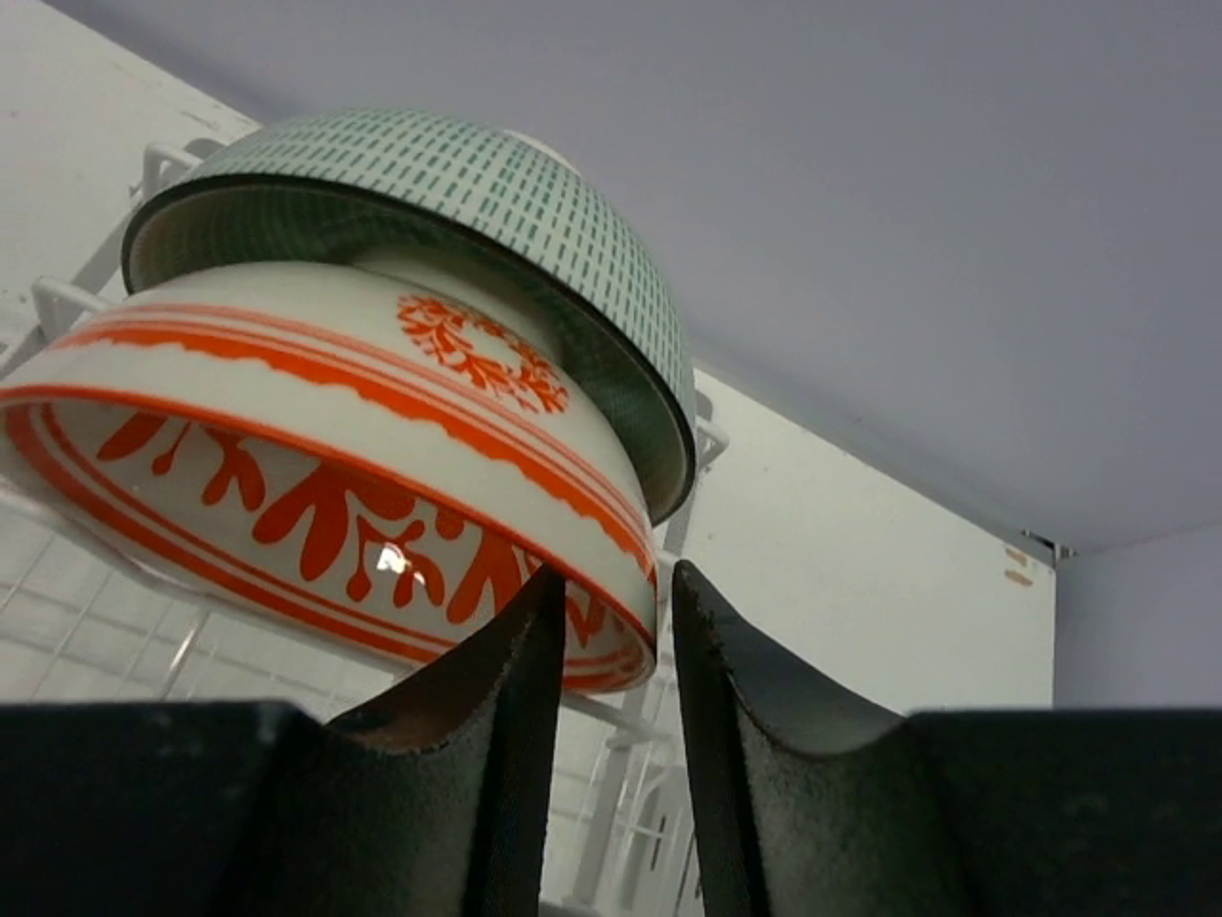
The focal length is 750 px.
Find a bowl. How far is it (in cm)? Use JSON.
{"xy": [346, 449], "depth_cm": 8.7}
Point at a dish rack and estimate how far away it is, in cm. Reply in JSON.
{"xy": [96, 629], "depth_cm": 33.6}
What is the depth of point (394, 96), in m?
0.43
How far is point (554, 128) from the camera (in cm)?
41.9
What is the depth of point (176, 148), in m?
0.42
